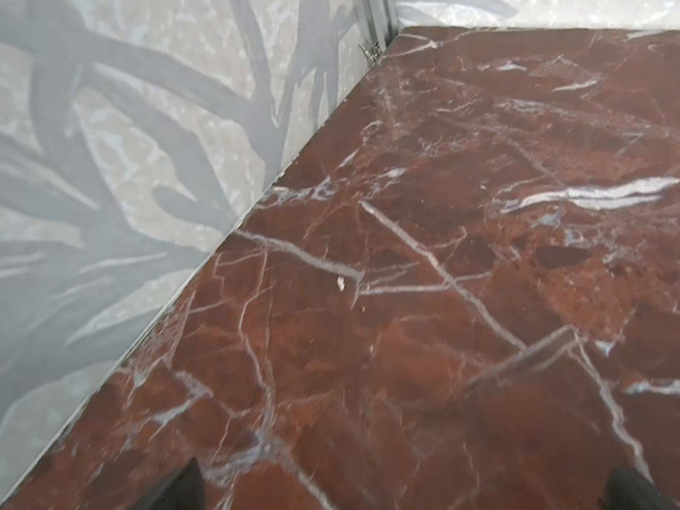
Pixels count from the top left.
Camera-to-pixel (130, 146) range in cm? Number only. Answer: 30.0
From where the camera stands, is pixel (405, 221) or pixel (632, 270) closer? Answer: pixel (632, 270)
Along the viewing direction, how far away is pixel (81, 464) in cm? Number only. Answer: 22.1
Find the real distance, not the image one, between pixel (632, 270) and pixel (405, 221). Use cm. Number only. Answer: 12.6
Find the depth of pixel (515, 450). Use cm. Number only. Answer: 15.9
